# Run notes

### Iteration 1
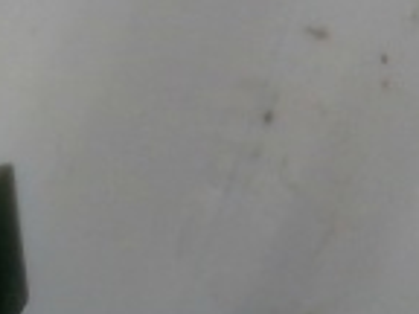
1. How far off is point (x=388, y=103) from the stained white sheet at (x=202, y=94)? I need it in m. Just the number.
0.062
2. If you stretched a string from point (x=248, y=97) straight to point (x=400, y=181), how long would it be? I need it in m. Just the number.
0.057

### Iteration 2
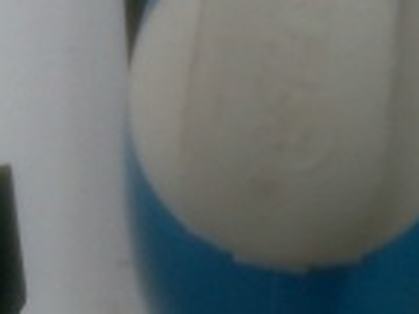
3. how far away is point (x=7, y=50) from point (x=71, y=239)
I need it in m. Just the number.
0.116

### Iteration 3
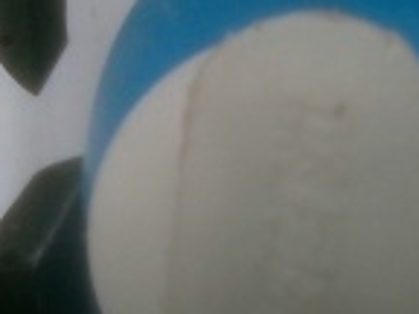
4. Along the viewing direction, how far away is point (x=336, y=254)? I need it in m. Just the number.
0.065
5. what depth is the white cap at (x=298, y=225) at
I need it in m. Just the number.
0.064
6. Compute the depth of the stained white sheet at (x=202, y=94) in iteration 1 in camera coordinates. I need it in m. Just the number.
0.218

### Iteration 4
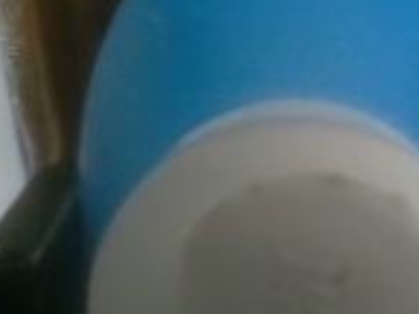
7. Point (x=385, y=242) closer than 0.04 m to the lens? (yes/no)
no
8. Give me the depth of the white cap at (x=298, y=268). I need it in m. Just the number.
0.063
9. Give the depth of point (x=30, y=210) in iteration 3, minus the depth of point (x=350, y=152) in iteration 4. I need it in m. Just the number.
0.022

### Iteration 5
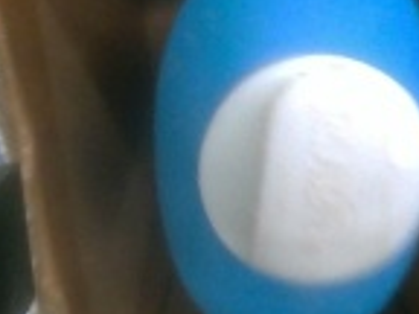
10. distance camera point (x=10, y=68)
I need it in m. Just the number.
0.117
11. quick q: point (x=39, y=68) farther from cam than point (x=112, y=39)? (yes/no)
no
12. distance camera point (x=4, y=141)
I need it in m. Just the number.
0.103
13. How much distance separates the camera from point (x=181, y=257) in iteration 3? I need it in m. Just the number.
0.065
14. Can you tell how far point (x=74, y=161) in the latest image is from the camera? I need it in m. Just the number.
0.148
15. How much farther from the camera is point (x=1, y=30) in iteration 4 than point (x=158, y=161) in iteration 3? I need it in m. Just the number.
0.037
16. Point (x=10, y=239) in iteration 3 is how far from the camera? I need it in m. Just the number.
0.077
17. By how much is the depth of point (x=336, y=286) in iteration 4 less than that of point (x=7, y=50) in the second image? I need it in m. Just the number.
0.306
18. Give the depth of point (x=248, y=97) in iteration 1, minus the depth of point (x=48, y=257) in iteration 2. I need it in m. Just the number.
-0.150
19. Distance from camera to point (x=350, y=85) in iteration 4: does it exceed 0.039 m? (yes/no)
yes
